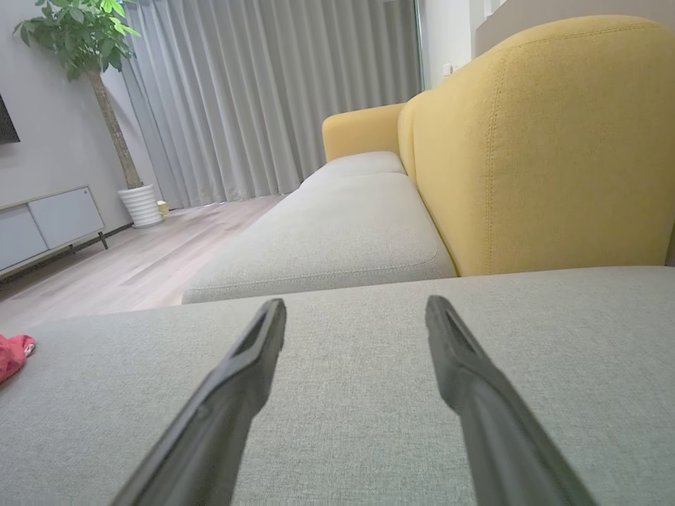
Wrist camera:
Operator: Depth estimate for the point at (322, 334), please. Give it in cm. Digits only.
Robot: 36
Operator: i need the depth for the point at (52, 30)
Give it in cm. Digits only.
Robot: 274
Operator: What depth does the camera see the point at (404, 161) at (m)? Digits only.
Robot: 2.01
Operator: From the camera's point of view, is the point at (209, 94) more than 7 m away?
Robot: no
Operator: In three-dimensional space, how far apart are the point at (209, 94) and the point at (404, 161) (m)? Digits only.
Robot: 2.62
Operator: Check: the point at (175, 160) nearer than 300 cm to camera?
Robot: no
